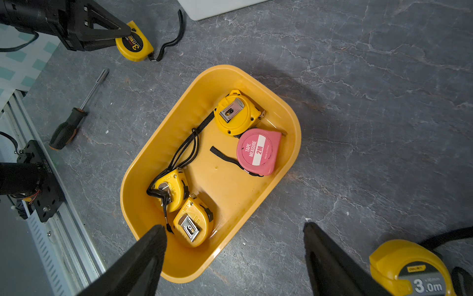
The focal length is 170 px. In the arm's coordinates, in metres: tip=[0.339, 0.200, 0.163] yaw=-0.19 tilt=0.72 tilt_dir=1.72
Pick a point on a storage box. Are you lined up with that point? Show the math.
Storage box: pixel (225, 184)
Going straight down, the gripper lands at: (256, 211)
Offset right in the picture ≈ -0.057 m
Offset up in the picture ≈ 0.024 m
Picture right, in the arm's axes = (cos(yaw), sin(yaw)) = (cos(-0.19), sin(-0.19)) = (0.982, -0.189)
Picture up, in the arm's axes = (-sin(yaw), cos(yaw)) = (0.189, 0.982)
Move = offset right · picture right + offset up · picture up = -0.057 · (0.982, -0.189) + 0.024 · (0.189, 0.982) = (-0.051, 0.034) m
Target = tip + move = (0.339, 0.200) + (-0.051, 0.034) = (0.288, 0.234) m
Distance to move = √((-0.051)² + 0.034²) = 0.061 m
Lined up (within 0.02 m)? 0.061 ≥ 0.02, so no
